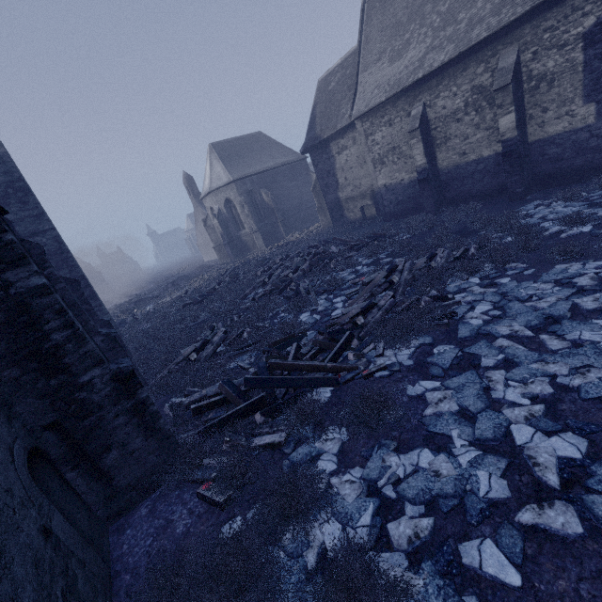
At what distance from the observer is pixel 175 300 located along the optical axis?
21.4 meters

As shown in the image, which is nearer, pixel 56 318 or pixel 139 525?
pixel 56 318

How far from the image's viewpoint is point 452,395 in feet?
15.4

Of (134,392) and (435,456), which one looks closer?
(435,456)

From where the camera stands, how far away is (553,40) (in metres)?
11.5

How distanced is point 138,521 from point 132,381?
2214 mm

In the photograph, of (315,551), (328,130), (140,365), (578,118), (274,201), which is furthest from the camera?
(274,201)

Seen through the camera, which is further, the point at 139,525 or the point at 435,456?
the point at 139,525

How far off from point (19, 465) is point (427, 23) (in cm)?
2221

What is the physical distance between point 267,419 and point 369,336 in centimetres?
303

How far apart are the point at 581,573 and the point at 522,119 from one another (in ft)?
53.4

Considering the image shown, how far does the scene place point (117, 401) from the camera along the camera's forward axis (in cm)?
489

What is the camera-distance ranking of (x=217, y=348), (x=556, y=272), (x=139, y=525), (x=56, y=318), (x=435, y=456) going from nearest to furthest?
(x=435, y=456)
(x=56, y=318)
(x=139, y=525)
(x=556, y=272)
(x=217, y=348)

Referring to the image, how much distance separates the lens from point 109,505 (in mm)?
4910

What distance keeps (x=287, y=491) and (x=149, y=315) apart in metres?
18.8

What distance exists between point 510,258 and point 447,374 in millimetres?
4761

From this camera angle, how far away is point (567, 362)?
4.46m

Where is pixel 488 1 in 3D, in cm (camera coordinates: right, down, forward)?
(799, -1275, 1281)

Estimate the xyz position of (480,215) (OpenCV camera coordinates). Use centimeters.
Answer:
(745, -354, 1251)

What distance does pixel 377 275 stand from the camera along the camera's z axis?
10.1 m

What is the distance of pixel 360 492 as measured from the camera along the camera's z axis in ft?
12.5

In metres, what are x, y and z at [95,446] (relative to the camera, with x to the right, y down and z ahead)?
(-3.25, 2.30, 4.76)

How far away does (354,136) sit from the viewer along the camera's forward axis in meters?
20.9
